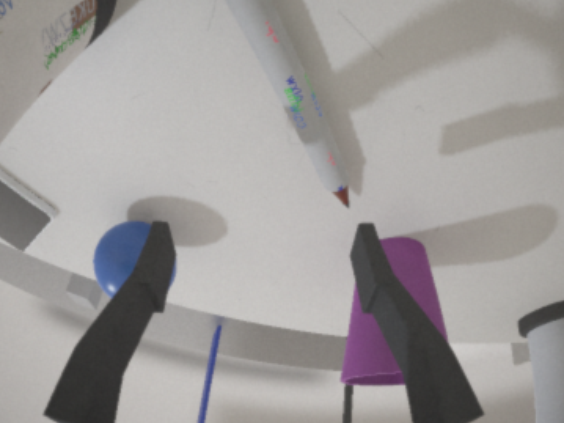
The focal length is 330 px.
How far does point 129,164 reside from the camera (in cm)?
16.5

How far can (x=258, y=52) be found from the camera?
96mm

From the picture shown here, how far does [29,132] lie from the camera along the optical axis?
0.495 feet

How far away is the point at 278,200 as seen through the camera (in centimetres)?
17.7

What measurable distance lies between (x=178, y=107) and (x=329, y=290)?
0.196 metres

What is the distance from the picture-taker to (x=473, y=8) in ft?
0.271

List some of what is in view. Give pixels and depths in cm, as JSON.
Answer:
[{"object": "phone", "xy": [10, 208], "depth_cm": 21.4}, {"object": "marker", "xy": [275, 55], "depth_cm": 9.6}, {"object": "cup", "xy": [365, 331], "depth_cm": 16.7}, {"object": "ball", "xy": [120, 255], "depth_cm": 17.6}]

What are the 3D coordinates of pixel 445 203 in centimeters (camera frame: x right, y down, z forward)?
(8.9, -0.3, 16.6)

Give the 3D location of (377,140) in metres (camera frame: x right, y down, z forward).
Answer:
(0.041, -0.030, 0.136)

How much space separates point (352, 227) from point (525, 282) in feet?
0.657

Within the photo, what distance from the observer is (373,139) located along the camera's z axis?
0.136m

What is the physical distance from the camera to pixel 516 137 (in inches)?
4.85

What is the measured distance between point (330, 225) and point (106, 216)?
155 mm

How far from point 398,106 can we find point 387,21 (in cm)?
3.6

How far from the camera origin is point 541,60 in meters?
0.091
